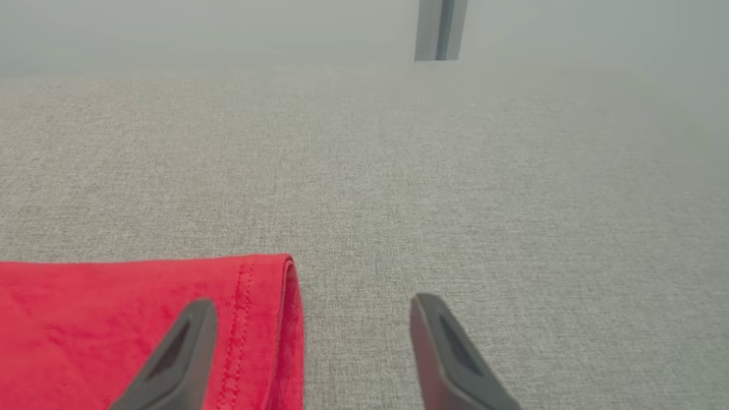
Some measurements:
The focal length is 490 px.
### Estimate the camera's range to pixel (396, 193). I need it in millimeters.
274 mm

### Please identify which of pixel (378, 84) and pixel (703, 98) is nearest the camera.
Pixel (378, 84)

### Which is closer to where the photo was taken from, pixel (317, 12) or pixel (119, 244)?
Pixel (119, 244)

### Please verify whether the lens is less than 460 mm from pixel (301, 28).
No

### how far is pixel (703, 98) from pixel (700, 288) in real life
I need it in millimeters.
743 mm

